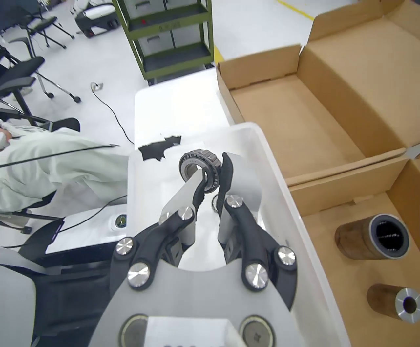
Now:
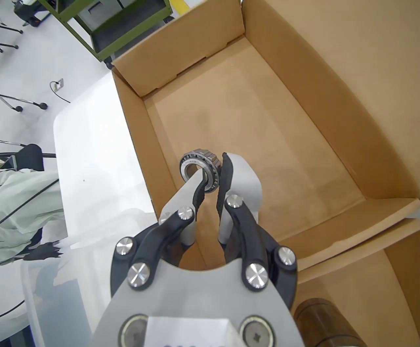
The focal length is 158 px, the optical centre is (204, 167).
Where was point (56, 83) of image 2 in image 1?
[96, 85]
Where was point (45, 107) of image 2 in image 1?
[78, 100]
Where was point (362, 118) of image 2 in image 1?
[369, 112]
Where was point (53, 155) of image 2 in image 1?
hidden
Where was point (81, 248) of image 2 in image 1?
[147, 181]
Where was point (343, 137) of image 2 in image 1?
[357, 126]
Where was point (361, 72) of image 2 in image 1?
[368, 92]
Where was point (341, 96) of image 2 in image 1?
[357, 102]
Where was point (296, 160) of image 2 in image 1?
[328, 140]
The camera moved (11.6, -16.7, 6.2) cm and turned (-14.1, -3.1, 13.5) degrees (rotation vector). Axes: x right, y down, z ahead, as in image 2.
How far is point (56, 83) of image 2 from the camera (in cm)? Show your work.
In image 1: (96, 85)
Lens distortion: too large to triangulate
Depth ≈ 141.2 cm
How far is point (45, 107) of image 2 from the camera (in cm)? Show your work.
In image 1: (78, 100)
Lens distortion: too large to triangulate
Depth ≈ 134.9 cm
